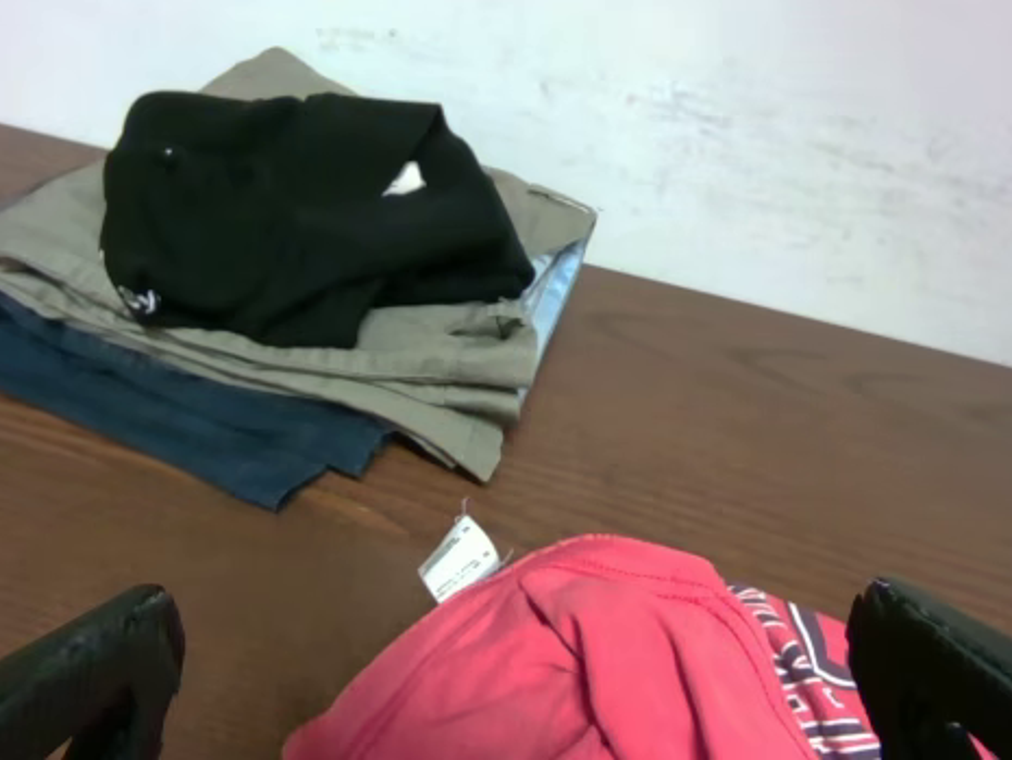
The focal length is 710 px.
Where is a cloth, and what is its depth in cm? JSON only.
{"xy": [260, 240], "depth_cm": 33.0}
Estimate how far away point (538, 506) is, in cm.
35.2
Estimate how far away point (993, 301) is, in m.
0.597
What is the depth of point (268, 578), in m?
0.282
